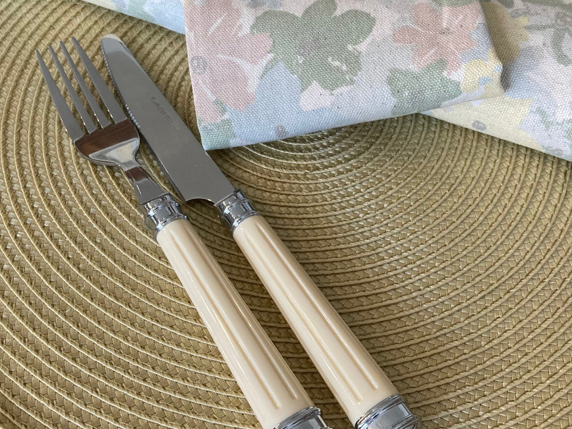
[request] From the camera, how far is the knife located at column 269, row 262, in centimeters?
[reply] 36.0 cm
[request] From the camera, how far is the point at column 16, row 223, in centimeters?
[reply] 39.3 cm
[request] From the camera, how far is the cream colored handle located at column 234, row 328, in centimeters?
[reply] 34.0 cm
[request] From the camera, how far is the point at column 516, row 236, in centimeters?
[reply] 38.9 cm
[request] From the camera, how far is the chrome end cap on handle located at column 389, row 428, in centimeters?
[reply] 32.2 cm
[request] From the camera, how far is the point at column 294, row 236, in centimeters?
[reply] 39.2 cm
